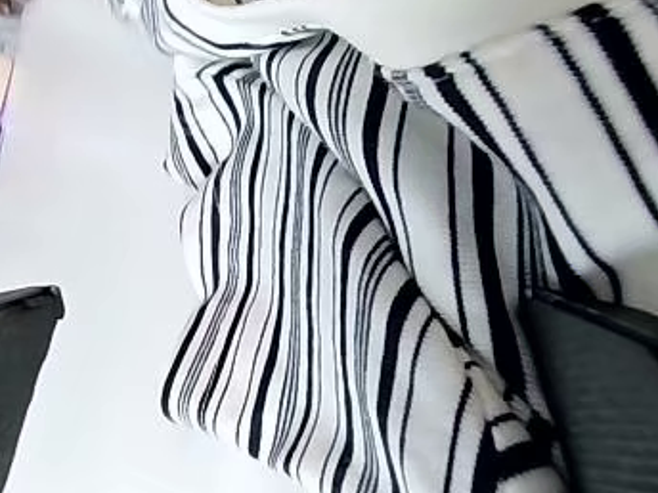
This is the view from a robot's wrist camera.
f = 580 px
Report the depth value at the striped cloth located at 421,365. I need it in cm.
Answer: 10.1 cm.
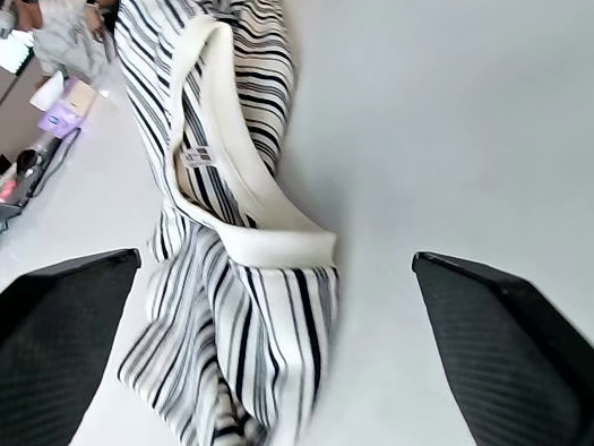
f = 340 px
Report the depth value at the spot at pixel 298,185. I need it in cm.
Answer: 22.0 cm.
